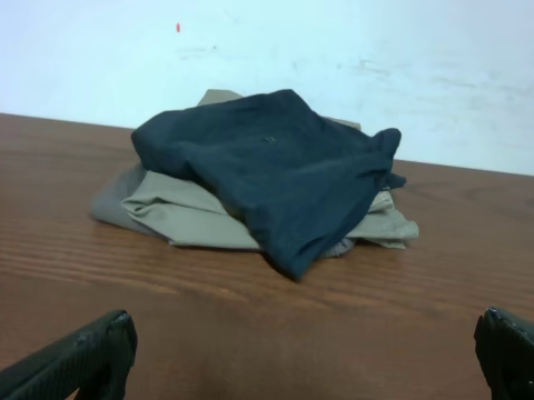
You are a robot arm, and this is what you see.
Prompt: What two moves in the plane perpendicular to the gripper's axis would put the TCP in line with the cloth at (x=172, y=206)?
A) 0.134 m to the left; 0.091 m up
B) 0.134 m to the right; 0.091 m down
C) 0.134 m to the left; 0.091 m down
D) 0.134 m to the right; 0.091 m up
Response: C

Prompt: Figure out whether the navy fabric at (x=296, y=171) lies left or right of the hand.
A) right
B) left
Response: B

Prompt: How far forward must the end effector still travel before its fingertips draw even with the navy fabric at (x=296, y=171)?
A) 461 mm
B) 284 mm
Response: B

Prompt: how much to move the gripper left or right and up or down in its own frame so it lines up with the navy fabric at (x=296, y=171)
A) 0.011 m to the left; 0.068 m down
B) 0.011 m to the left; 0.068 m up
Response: A

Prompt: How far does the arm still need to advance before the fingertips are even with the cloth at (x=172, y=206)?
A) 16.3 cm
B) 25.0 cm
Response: B

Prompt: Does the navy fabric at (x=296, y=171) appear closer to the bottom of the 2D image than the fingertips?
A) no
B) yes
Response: A

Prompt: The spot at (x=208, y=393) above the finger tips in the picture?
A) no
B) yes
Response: A

